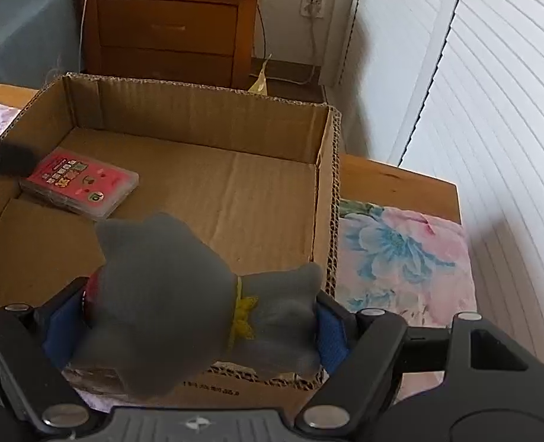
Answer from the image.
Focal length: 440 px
**Question:** Find a shallow brown corrugated cardboard box and give the pixel.
**Answer:** (213, 165)

**Question:** the depth at the point at (305, 18), in centimetres? A rough figure will do. Digits only.
**Answer:** 144

**Question:** Quick one: depth of the point at (421, 253), in centimetres? A rough figure will do. Digits only.
**Answer:** 37

